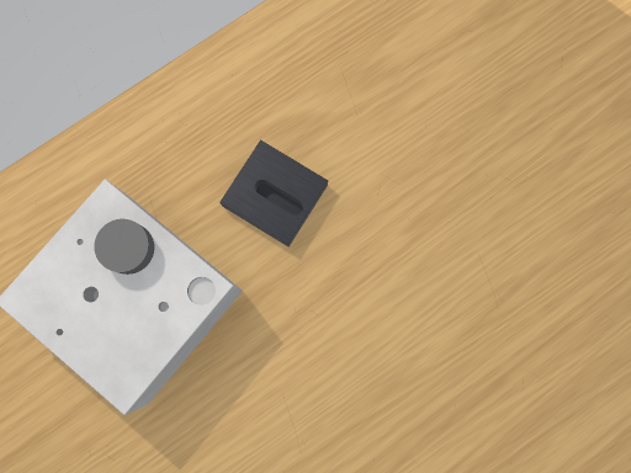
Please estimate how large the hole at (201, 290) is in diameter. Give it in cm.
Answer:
2.4
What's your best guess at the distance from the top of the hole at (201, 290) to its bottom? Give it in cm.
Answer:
0.5
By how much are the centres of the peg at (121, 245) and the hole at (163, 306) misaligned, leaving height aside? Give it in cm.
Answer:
5.9
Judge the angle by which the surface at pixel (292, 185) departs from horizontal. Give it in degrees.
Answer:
1
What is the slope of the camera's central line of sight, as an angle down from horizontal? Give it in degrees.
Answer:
82
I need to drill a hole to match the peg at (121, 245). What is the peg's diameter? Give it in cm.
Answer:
4.5
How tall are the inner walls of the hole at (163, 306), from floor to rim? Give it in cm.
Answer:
0.8
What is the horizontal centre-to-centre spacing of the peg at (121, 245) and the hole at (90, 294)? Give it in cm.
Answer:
4.9
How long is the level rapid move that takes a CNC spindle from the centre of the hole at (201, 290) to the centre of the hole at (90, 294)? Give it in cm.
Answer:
9.4
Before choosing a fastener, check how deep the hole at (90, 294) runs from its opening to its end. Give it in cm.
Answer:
2.6
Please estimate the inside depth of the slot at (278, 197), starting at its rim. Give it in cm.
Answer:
1.9
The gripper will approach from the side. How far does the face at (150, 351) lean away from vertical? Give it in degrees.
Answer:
90
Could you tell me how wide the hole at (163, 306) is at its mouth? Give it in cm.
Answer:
0.9
